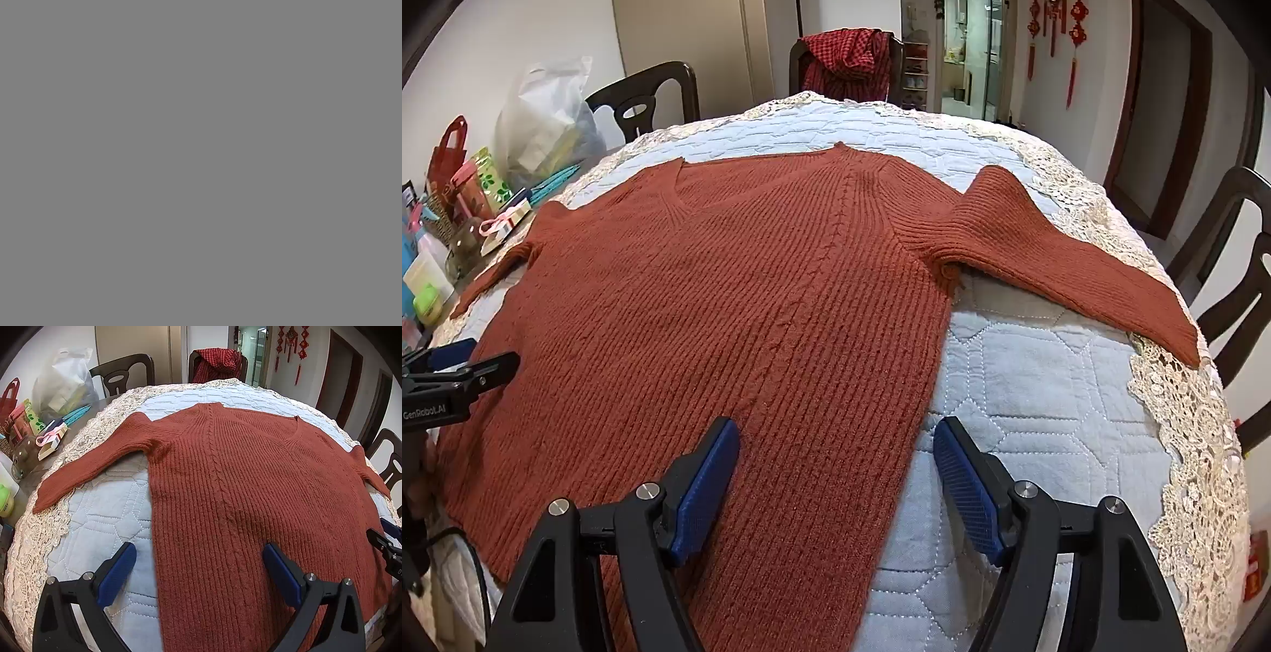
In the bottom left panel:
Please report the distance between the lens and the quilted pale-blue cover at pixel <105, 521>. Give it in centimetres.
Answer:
12.2 cm, roughly.
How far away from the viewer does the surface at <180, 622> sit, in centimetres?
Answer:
Its depth is about 7.3 cm.
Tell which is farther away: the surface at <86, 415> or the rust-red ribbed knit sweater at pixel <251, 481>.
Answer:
The surface at <86, 415>.
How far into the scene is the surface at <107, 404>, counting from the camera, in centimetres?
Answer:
37.6 cm, roughly.
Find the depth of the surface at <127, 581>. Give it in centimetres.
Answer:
9.3 cm from the camera.
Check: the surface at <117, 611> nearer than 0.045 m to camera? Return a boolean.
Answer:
false
